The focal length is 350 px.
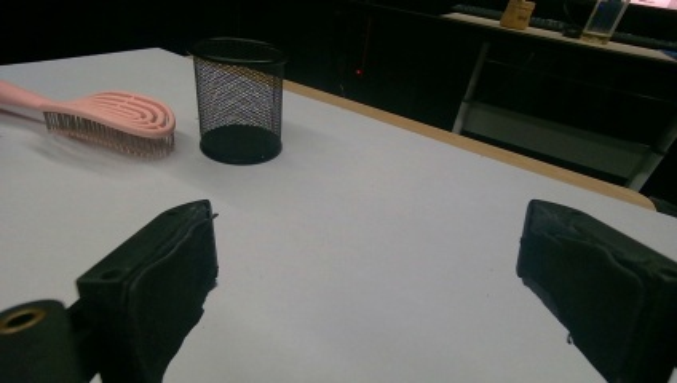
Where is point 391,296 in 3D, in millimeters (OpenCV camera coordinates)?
(35, 67, 224)

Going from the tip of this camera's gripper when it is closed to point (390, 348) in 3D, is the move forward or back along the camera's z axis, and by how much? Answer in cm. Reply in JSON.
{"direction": "forward", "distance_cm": 8.0}

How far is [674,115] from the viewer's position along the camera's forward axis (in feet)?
4.344

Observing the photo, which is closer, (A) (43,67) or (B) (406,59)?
(A) (43,67)

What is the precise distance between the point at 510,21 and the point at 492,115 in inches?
23.43

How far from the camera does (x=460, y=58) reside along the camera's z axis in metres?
1.581

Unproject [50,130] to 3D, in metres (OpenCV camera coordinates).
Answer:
(-0.277, -0.059, 0.332)

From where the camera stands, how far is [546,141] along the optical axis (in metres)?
1.585

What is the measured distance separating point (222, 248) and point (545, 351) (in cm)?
21.2

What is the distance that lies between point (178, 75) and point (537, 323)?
1.791 feet

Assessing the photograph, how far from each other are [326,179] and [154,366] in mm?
273

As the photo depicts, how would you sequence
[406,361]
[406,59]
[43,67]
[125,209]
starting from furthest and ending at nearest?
1. [406,59]
2. [43,67]
3. [125,209]
4. [406,361]

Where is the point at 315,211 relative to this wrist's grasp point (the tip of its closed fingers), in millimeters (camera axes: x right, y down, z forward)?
(-27, 10, 176)

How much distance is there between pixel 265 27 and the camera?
1.669 metres

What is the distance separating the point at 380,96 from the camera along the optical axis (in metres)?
1.995

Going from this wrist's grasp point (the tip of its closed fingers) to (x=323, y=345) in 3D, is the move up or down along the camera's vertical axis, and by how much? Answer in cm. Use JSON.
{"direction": "down", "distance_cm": 7.7}

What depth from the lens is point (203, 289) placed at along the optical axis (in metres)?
0.083

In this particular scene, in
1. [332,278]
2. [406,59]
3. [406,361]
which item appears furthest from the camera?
[406,59]

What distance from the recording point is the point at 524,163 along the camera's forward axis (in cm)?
47.1

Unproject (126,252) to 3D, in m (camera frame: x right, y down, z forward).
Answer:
(-0.041, 0.012, 0.067)

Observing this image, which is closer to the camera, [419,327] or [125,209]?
[419,327]

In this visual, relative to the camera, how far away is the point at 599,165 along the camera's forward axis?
1516mm

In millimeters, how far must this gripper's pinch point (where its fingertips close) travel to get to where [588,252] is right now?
62

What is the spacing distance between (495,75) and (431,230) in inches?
62.02

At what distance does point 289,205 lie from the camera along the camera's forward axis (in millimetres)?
291

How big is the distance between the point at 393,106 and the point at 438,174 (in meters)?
1.603

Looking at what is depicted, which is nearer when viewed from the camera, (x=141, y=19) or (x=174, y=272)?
(x=174, y=272)
